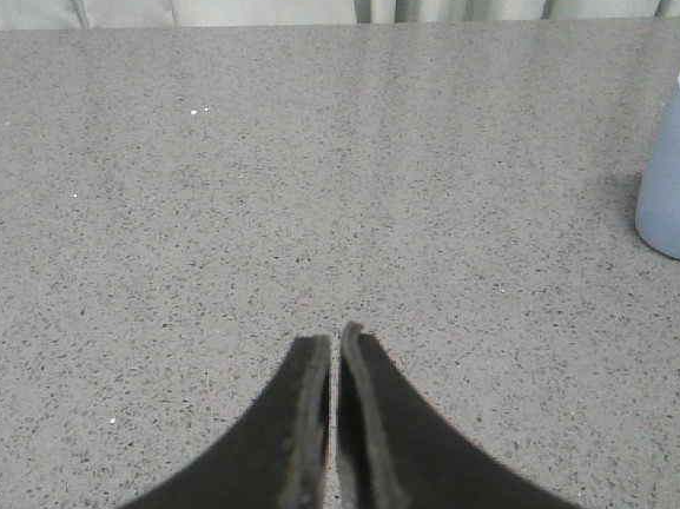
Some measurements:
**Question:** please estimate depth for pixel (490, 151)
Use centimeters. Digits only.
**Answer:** 46.5

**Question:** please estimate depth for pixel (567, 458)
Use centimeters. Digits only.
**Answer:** 27.7

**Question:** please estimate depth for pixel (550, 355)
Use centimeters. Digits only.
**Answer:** 32.0

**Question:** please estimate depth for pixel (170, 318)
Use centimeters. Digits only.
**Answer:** 33.0

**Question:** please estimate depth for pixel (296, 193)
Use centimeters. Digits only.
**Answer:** 41.7

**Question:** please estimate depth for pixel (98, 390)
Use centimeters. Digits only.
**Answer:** 29.5

